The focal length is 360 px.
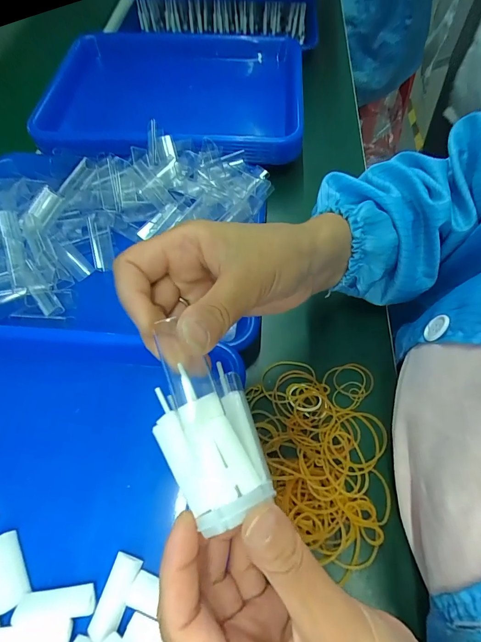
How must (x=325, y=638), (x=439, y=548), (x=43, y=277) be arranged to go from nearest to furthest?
(x=325, y=638) < (x=439, y=548) < (x=43, y=277)

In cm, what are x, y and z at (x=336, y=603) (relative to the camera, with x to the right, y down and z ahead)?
(3.7, 11.0, 14.2)

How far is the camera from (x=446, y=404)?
8.65 inches

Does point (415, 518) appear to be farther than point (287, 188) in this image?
No

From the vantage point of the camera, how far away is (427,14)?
1102mm

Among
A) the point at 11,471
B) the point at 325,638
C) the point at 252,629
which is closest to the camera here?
the point at 325,638

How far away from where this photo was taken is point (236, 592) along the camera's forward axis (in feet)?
0.59

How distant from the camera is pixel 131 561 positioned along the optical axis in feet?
0.81

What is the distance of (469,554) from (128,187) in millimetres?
410

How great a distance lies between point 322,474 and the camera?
272 millimetres

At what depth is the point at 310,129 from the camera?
46.47 inches

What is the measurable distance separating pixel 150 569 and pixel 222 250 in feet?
0.74

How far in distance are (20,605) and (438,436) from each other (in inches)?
11.21

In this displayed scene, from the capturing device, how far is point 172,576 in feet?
0.49

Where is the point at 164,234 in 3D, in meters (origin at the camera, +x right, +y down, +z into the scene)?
(-0.041, -0.046, 0.195)

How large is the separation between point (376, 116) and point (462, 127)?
1252 mm

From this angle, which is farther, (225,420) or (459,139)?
(459,139)

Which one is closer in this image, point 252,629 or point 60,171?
point 252,629

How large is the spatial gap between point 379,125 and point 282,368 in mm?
1460

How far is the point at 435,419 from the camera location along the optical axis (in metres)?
0.22

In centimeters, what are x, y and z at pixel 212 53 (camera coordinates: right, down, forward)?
(-4.1, -39.2, 53.2)

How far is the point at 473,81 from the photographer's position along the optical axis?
0.55 meters

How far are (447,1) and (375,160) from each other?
83.8 centimetres
